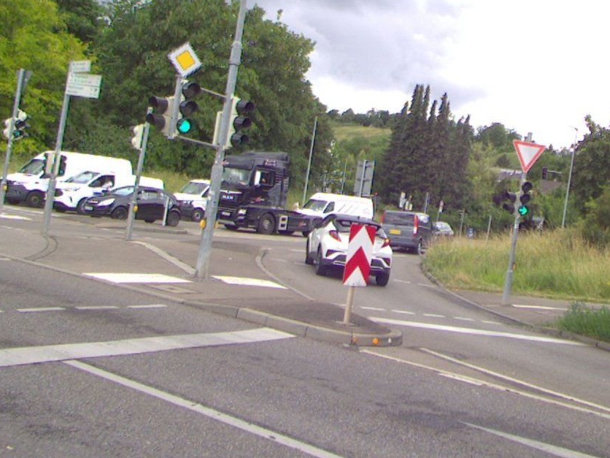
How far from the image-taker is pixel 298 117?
67.2 m

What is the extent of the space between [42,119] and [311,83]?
73.5 feet

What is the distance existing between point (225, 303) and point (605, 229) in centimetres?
2030

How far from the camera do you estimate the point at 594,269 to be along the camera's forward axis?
2215 centimetres

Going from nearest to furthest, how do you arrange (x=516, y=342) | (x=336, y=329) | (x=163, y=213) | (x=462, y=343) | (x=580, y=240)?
(x=336, y=329), (x=462, y=343), (x=516, y=342), (x=580, y=240), (x=163, y=213)

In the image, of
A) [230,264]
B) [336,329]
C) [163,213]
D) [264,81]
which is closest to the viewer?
[336,329]

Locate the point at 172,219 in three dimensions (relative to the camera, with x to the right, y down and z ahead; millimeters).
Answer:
(-5344, -388, 30799)

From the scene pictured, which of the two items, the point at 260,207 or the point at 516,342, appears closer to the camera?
the point at 516,342

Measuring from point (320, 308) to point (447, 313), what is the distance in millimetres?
4733

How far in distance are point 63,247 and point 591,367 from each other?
35.1 ft

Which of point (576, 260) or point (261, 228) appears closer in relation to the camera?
point (576, 260)

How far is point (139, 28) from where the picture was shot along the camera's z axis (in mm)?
58956

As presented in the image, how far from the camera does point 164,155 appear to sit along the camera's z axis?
55980 millimetres

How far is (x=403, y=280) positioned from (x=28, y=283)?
11961mm

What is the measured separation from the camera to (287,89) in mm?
62634

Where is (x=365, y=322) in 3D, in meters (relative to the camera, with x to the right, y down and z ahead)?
(0.84, 1.20, 9.63)

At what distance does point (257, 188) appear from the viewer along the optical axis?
33.4m

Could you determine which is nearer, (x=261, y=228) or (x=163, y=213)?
(x=163, y=213)

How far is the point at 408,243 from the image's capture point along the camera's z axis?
1251 inches

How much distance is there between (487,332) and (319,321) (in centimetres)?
399

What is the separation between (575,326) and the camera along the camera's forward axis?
1344 centimetres

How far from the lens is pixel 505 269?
23.7 m

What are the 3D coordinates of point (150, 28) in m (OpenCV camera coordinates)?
(-12.18, -15.51, 59.94)
